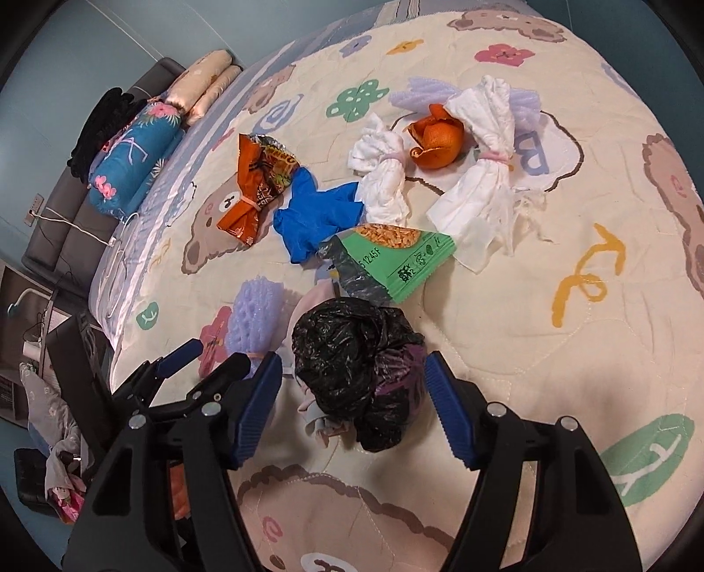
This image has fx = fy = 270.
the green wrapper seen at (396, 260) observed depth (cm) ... 14.2
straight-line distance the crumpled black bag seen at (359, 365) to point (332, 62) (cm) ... 57.7
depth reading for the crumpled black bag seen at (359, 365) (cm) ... 12.0
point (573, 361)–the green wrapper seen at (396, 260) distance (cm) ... 12.1
